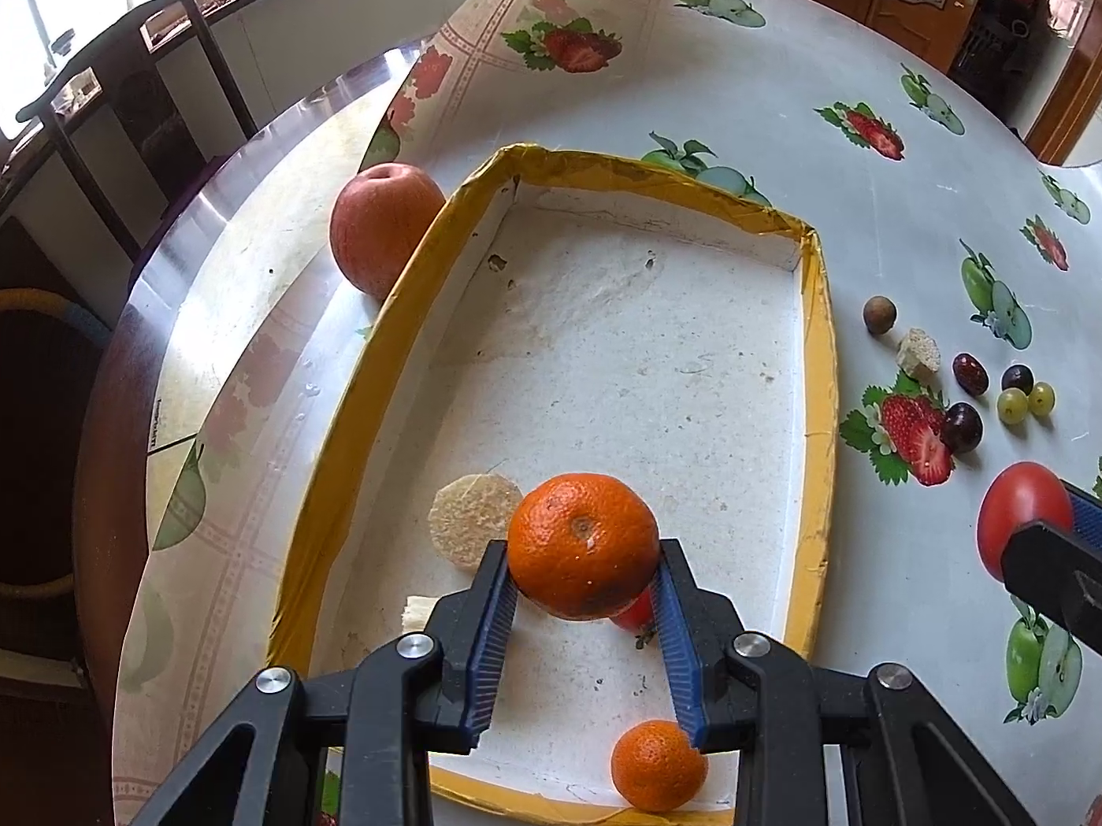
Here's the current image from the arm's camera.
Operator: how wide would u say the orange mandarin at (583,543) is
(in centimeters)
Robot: around 3.4 centimeters
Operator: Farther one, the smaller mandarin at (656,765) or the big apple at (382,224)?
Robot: the big apple
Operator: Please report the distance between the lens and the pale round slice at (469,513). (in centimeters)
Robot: around 17.3 centimeters
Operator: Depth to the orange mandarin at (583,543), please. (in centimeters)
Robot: around 10.1 centimeters
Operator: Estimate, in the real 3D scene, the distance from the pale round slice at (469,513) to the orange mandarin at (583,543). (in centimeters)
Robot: around 8.4 centimeters
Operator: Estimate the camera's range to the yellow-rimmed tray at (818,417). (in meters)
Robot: around 0.198 meters
